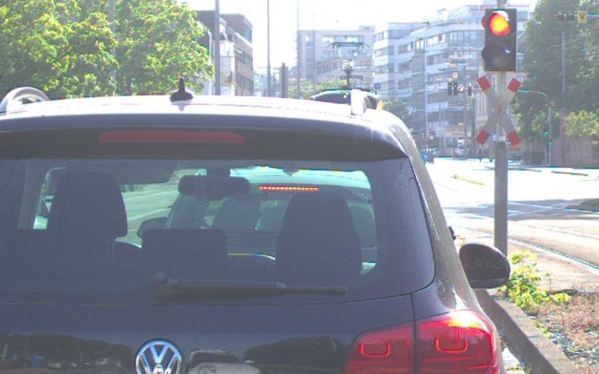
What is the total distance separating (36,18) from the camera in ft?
262

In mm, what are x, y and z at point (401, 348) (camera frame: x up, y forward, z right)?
(-383, 5867, 244)

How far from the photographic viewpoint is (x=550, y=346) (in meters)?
18.0

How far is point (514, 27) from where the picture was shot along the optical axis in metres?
28.7

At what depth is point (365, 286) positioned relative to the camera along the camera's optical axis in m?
5.93

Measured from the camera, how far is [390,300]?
5.80 meters

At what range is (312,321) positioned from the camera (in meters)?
5.85

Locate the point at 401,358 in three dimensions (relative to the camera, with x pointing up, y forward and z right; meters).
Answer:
(-0.41, 5.87, 0.24)

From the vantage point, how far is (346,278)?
5.94m

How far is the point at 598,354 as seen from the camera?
687 inches

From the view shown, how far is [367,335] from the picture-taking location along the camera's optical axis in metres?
5.69

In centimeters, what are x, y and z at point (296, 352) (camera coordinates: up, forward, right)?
(-39, 578, -1)
